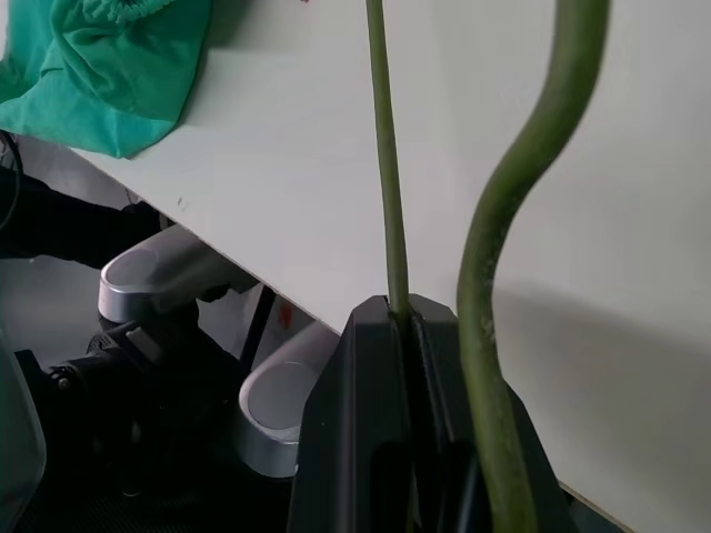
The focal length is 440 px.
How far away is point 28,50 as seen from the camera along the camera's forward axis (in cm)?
27.6

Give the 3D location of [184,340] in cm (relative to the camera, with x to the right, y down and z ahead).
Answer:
(-14.2, 6.3, 37.2)

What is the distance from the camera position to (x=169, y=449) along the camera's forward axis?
0.326 m

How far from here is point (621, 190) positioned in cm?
10.7

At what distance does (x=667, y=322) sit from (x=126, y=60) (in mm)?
238

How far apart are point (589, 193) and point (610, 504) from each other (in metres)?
0.078

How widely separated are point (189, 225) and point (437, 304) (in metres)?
0.163

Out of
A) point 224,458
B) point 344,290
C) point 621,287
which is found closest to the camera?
point 621,287

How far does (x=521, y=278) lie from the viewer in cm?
11.9

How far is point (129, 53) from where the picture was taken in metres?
0.205

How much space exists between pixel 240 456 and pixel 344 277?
233 millimetres

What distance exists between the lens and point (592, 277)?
11.0 cm

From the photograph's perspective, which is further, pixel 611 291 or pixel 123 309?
pixel 123 309

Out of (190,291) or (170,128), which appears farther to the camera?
(190,291)

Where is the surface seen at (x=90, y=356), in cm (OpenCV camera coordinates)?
(-20.6, 7.1, 34.1)

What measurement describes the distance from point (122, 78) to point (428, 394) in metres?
0.220

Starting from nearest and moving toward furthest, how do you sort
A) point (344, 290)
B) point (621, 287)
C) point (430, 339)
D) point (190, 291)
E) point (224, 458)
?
point (430, 339)
point (621, 287)
point (344, 290)
point (224, 458)
point (190, 291)

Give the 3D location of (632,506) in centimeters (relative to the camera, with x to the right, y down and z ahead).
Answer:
(6.9, 5.9, 10.7)

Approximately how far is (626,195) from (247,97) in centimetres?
14.5

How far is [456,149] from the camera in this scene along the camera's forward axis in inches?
5.07

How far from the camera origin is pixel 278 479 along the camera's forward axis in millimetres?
319

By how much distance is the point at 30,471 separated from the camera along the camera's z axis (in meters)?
0.239

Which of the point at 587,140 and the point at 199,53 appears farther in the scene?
the point at 199,53
